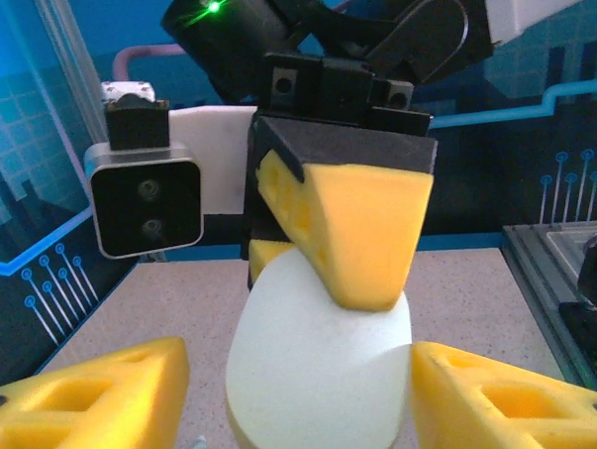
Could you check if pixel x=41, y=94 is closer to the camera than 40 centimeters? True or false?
false
